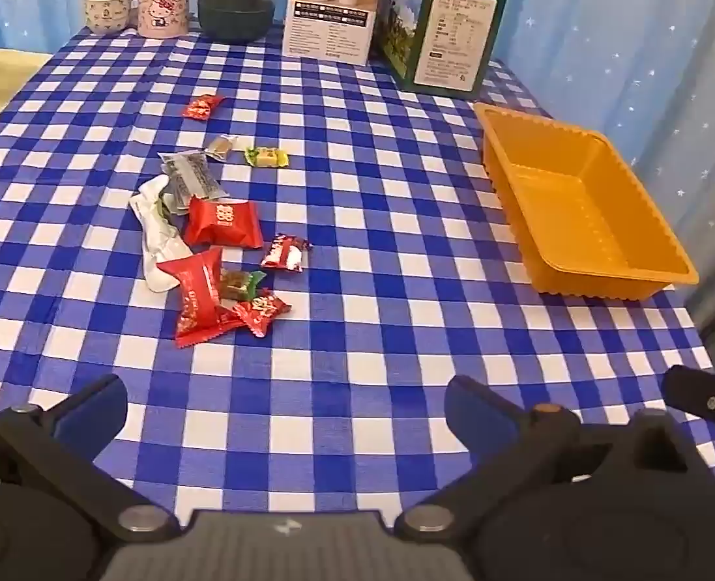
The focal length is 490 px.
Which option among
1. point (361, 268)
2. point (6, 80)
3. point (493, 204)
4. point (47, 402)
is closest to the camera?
point (47, 402)

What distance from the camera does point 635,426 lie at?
3.23 inches

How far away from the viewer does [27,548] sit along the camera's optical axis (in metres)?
0.045

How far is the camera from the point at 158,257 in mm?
360

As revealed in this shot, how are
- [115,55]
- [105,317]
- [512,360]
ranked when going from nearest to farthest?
[105,317], [512,360], [115,55]

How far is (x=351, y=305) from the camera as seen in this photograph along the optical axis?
0.389 meters

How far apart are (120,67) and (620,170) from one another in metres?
0.681

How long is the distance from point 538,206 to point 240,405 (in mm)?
411

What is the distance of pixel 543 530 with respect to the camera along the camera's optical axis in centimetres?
5.8

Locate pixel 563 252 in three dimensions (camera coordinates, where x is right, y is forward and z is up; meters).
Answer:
(0.226, 0.497, 0.038)

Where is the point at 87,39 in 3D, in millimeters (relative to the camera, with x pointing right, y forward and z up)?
(-422, 616, 404)

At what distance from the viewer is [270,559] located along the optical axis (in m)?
0.055

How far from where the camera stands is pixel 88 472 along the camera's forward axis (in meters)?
0.066

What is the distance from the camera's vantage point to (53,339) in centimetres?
30.3

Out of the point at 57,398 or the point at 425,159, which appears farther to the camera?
the point at 425,159

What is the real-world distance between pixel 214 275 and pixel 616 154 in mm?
520

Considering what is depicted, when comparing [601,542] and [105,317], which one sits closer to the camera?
[601,542]

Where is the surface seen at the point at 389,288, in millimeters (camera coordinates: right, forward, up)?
(27, 410, 2)

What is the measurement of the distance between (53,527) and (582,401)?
1.316 feet

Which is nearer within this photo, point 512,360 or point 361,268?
point 512,360

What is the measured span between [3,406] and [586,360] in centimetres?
46.8

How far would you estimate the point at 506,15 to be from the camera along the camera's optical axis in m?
0.866

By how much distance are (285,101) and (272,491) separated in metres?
0.464
